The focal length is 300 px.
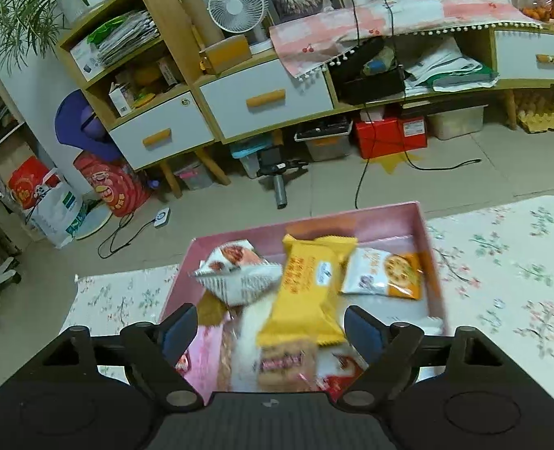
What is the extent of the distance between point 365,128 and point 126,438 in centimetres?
94.3

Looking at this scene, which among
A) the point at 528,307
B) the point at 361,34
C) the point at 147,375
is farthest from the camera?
the point at 361,34

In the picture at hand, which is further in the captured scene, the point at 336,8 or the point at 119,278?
the point at 336,8

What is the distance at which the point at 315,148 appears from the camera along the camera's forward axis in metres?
0.980

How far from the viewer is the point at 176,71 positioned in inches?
35.91

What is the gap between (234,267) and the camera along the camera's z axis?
255 millimetres

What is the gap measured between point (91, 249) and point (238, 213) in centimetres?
77.6

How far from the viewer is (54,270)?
123.6cm

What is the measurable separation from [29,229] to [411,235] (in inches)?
79.93

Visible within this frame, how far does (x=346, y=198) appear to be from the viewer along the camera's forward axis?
2.809 ft

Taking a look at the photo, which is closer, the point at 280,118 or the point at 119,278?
the point at 119,278

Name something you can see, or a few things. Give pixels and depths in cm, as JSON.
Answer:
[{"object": "yellow packet", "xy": [307, 296], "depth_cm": 23.5}, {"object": "white-and-orange packet", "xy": [386, 275], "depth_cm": 25.1}]

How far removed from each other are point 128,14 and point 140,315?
0.874m

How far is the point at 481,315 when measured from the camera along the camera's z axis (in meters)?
0.206

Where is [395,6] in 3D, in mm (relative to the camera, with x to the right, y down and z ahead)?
(336, -623, 644)

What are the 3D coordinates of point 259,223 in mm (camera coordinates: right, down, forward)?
(-53, -4, 909)

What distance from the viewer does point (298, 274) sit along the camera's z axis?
9.91 inches

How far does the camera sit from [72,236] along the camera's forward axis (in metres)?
1.361
